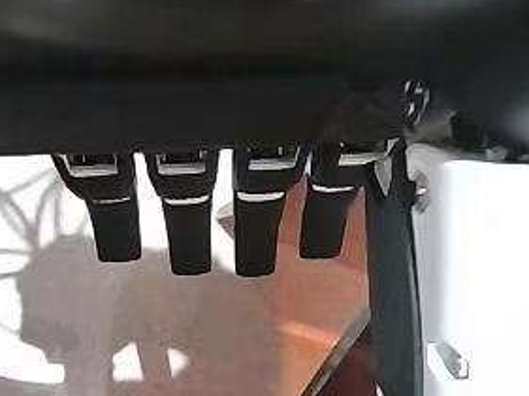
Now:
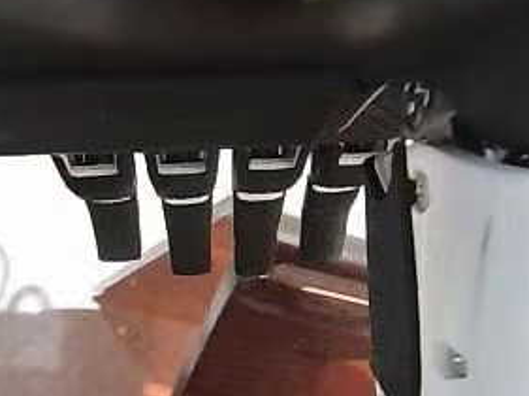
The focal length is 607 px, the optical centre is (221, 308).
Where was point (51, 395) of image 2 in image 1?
[172, 317]
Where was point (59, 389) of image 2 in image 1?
[179, 312]
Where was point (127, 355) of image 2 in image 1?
[248, 283]
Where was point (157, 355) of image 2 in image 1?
[278, 285]
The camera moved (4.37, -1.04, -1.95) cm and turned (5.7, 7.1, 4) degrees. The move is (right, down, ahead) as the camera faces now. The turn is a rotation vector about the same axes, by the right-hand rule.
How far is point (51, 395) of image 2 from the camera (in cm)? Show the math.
Match in image 1: (172, 317)
Lens distortion: small
Without the rotation = (172, 317) rotated by (-5.7, -7.1, -4) degrees = (97, 385)
Disparity in x = 97 - 51 = 46 px
Pixels from centre = 97 - 221 = -124 px
Depth = (focal length * move right - pixels from centre * move ahead) / disparity = (607 * 4.37 - (-124) * (-1.95)) / 46 = (2652.59 - 241.8) / 46 = 2410.79 / 46 = 52.4 cm
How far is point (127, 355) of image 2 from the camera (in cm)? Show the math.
Match in image 1: (248, 283)
Lens distortion: small
Without the rotation = (248, 283) rotated by (-5.7, -7.1, -4) degrees = (173, 344)
Disparity in x = 173 - 127 = 46 px
Pixels from centre = 173 - 221 = -48 px
Depth = (focal length * move right - pixels from centre * move ahead) / disparity = (607 * 4.37 - (-48) * (-1.95)) / 46 = (2652.59 - 93.6) / 46 = 2558.99 / 46 = 55.6 cm
